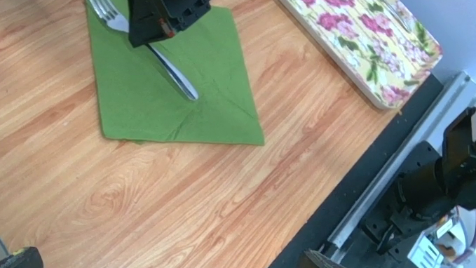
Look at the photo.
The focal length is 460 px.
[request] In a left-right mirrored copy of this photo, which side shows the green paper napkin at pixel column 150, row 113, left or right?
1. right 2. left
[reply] 1
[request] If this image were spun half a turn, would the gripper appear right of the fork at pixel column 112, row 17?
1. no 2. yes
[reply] 1
